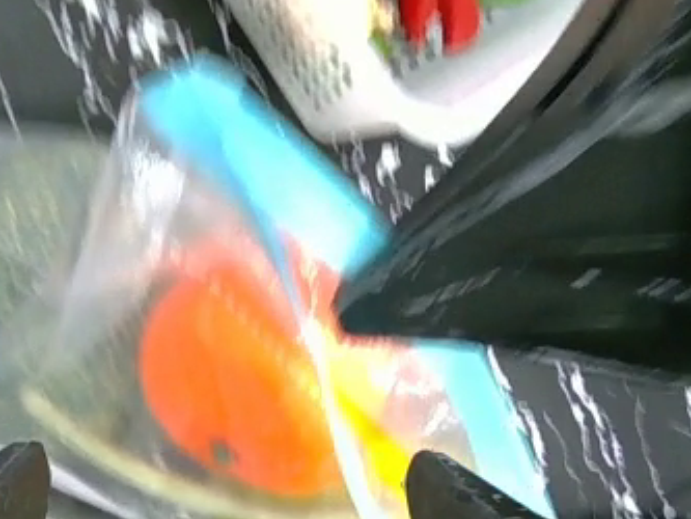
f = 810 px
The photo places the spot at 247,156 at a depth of 6 inches.
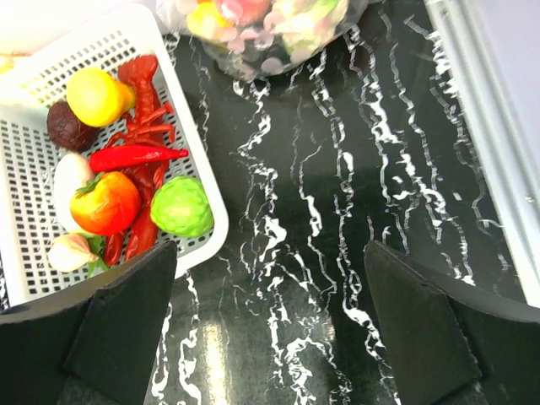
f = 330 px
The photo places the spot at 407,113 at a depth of 17 inches.
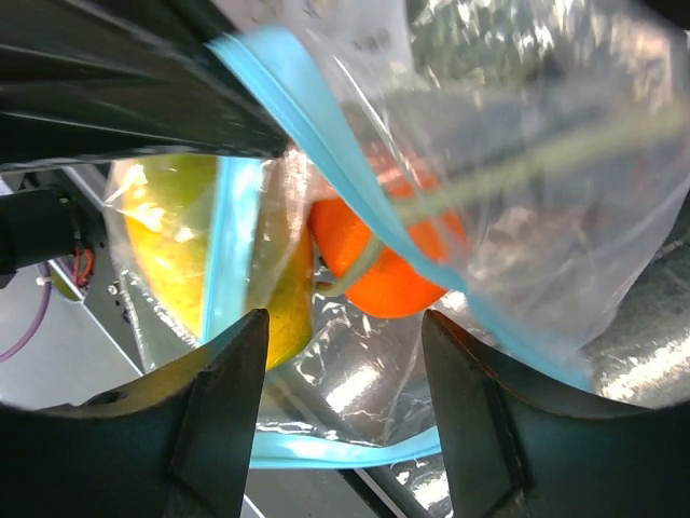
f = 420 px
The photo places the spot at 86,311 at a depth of 17 inches.
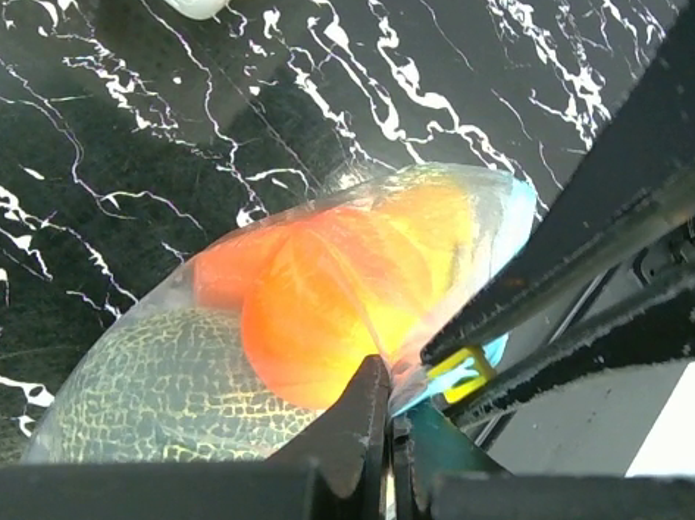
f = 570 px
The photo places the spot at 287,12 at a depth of 16 inches.
